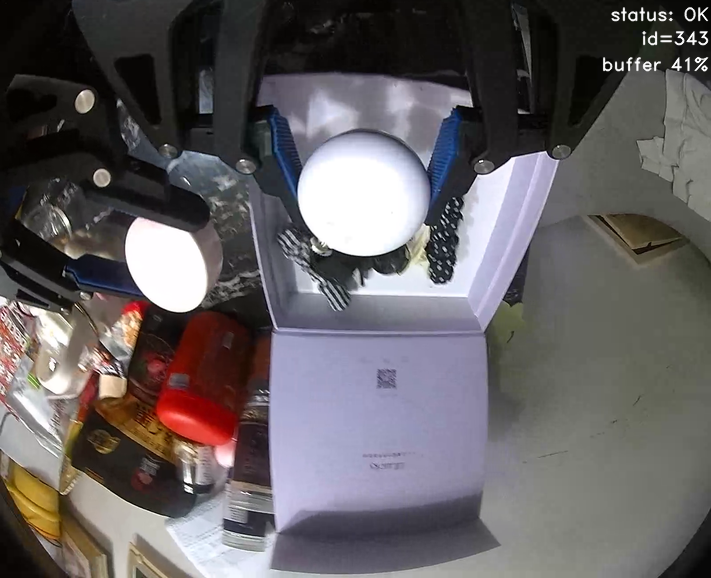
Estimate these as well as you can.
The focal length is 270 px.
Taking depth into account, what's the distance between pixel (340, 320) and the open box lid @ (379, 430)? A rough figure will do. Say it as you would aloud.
one hundred seventeen millimetres
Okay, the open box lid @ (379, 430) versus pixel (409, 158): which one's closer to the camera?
pixel (409, 158)
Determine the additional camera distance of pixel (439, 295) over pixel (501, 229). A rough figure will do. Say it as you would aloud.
seventy-five millimetres
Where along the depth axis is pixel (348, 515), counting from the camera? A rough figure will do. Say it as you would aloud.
two hundred seven millimetres
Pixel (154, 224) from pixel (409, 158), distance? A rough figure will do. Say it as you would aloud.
one hundred two millimetres
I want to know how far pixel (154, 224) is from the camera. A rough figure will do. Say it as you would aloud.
eighty-four millimetres
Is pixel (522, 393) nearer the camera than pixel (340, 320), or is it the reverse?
pixel (340, 320)
